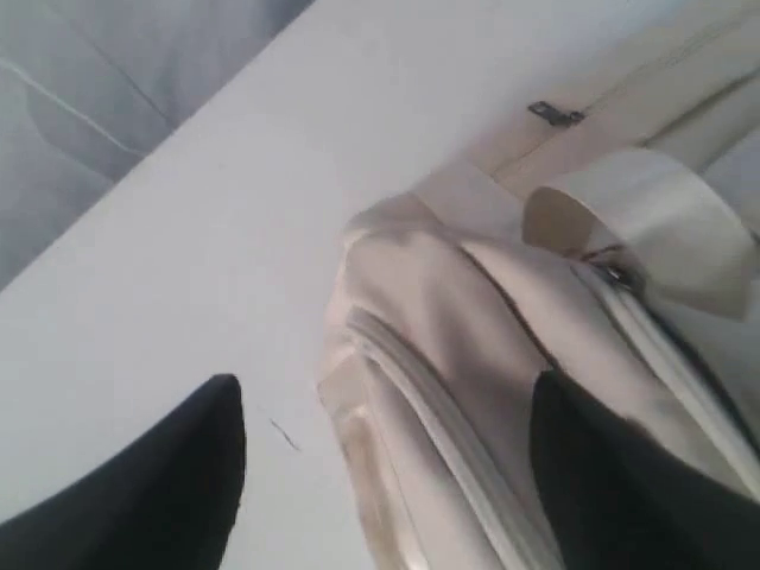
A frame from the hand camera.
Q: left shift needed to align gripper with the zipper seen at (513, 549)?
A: no
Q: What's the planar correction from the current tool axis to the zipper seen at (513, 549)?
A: right: 36 mm, then down: 63 mm
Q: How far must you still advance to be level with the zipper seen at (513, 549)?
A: about 26 mm
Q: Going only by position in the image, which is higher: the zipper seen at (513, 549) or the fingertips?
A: the fingertips
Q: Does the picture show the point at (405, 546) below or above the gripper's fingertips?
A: below
